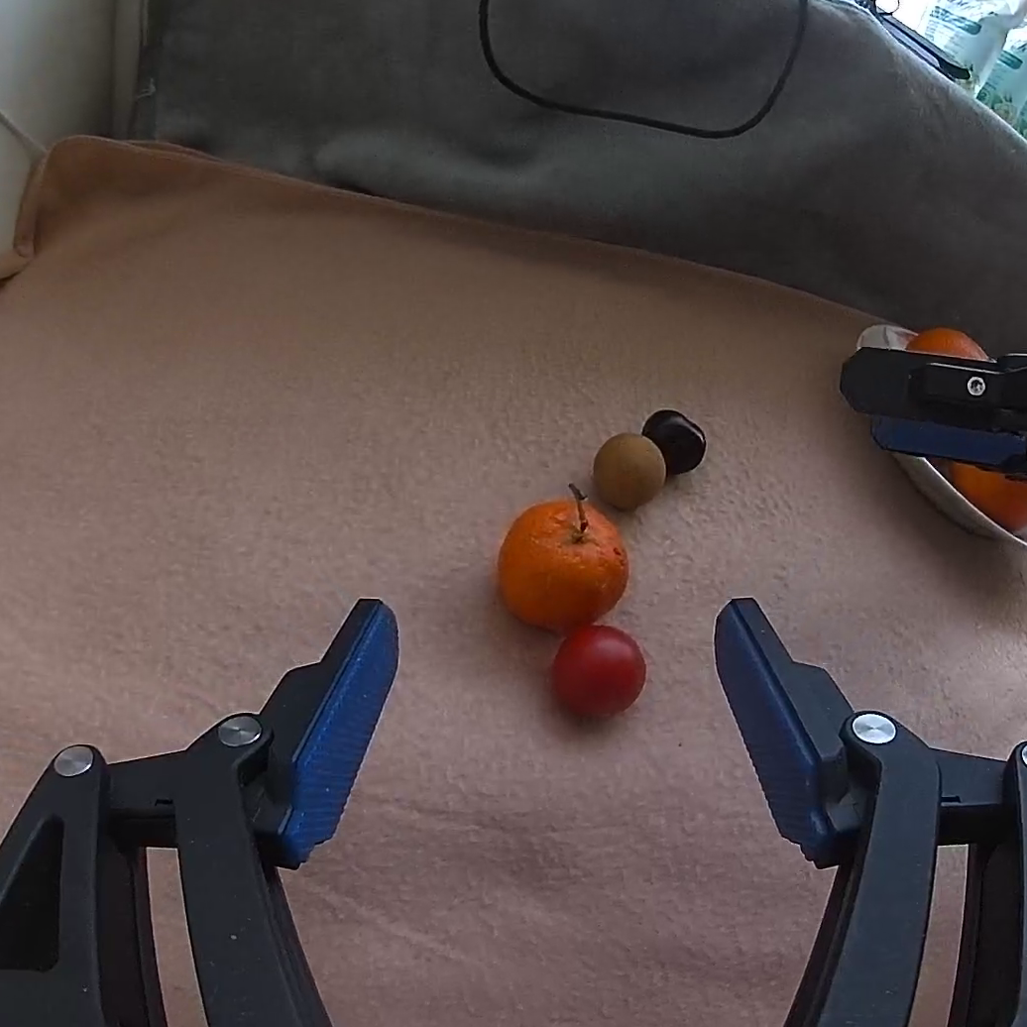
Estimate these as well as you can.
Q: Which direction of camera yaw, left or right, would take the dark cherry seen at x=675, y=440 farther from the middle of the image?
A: left
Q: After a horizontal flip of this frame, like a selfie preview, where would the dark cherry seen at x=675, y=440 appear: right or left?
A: left
